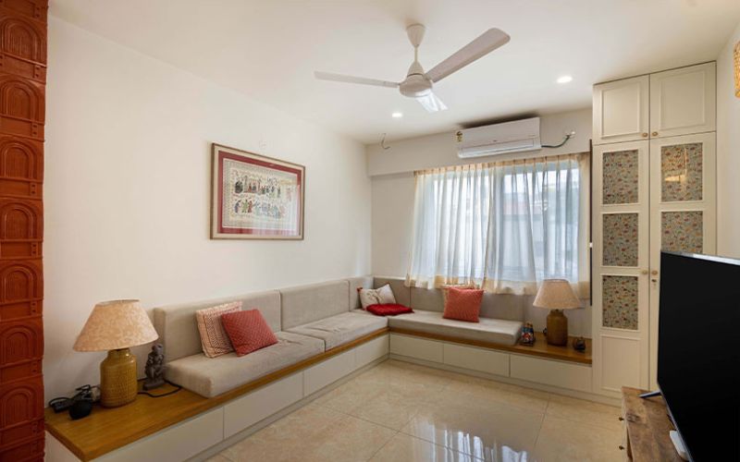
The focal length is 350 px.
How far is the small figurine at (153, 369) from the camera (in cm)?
254.9
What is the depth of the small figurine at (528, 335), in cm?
369.5
